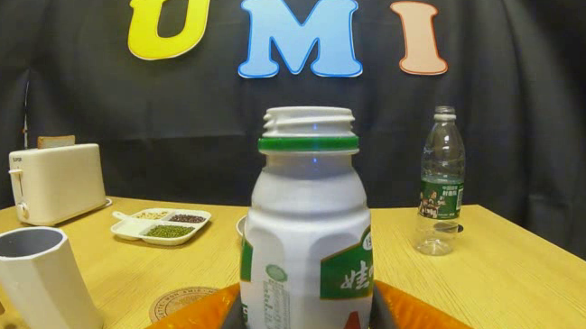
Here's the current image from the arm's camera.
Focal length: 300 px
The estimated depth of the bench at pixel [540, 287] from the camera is 21.8 cm.
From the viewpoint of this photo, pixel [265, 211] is 10.5 cm away.
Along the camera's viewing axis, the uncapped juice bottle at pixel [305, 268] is 9.5 cm out.
